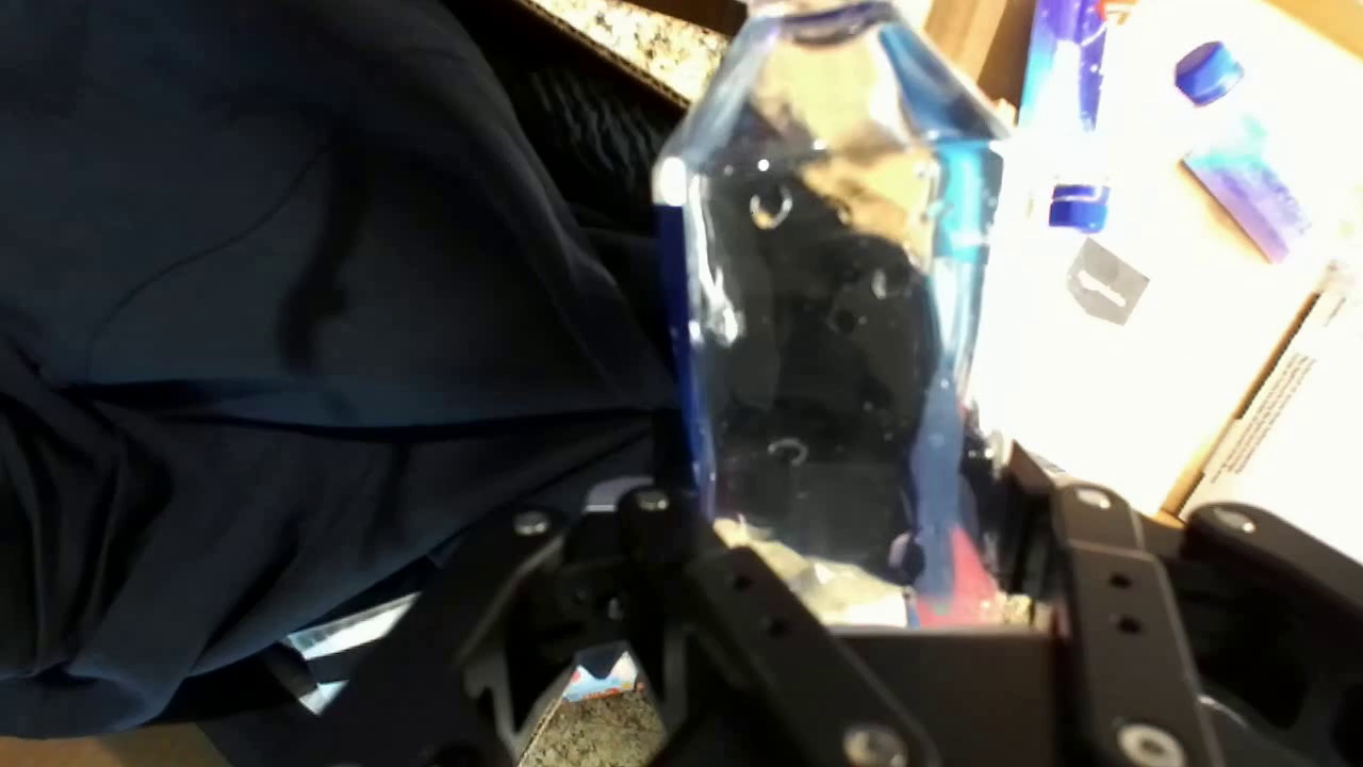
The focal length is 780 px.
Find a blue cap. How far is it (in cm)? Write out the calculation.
Location: (1209, 72)
Edges: (1189, 51), (1223, 96)
Size in pixels = sqrt((1223 - 1189)^2 + (96 - 51)^2) = 56 px
Real size ≈ 3.2 cm
Distance from the camera = focal length * real size / size in pixels = 780 * 3.2 / 56 = 44.6 cm
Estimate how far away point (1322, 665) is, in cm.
10.6
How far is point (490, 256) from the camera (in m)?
0.319
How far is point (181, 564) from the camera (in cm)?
31.8
